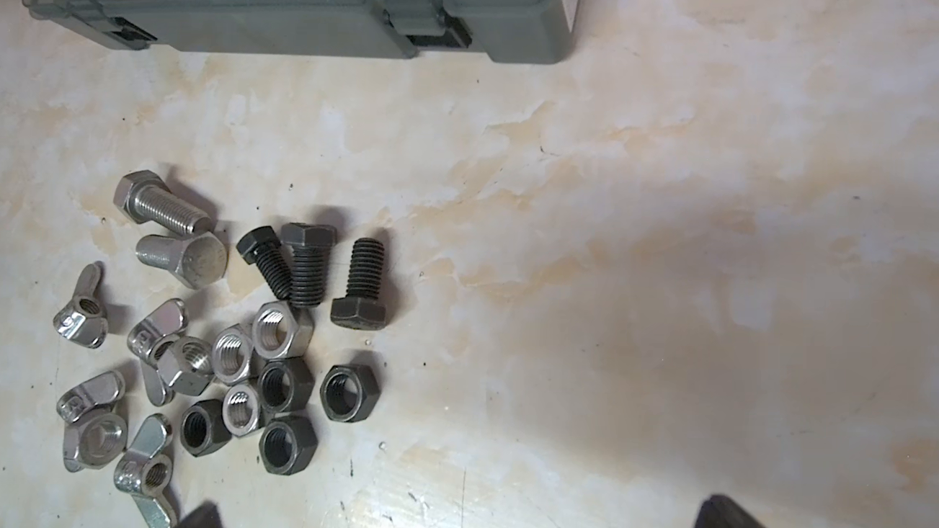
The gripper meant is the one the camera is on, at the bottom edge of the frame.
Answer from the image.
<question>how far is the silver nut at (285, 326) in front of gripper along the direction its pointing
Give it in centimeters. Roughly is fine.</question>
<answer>Close to 12 cm.</answer>
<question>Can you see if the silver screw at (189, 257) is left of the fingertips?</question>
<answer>Yes</answer>
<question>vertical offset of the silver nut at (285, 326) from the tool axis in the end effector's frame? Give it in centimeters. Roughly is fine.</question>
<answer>You'd move 4 cm down.</answer>
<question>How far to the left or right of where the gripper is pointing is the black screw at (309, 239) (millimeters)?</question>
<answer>Best guess: 61 mm to the left.</answer>
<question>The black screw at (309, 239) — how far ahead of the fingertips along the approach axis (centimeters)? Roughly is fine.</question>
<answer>12 cm or so.</answer>
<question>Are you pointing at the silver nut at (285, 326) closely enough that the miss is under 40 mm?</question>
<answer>No</answer>
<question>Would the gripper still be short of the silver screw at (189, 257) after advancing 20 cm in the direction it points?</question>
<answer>No</answer>
